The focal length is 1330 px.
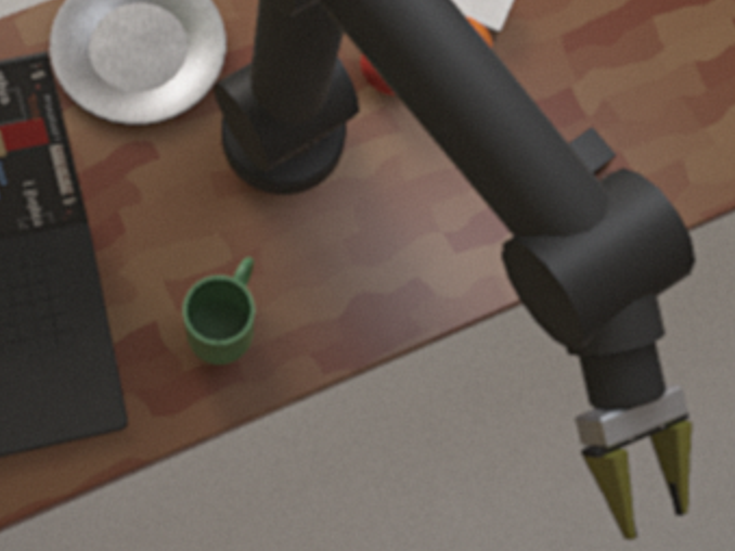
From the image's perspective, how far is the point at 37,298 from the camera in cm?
136.2

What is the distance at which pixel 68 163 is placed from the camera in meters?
1.340

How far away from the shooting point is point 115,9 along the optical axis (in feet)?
4.840

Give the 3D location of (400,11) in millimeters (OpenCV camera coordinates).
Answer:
(24, -195, 983)

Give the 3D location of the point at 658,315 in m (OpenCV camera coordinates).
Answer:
(0.228, 0.031, 1.067)

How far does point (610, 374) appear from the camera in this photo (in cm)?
106.2

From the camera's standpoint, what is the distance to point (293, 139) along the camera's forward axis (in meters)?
1.323

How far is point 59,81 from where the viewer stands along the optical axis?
4.751 ft

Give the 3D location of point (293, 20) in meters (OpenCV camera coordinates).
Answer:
(-0.061, -0.209, 1.085)

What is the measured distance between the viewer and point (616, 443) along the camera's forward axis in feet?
3.496

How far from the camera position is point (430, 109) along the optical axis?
1012 mm

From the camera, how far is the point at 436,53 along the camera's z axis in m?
0.992
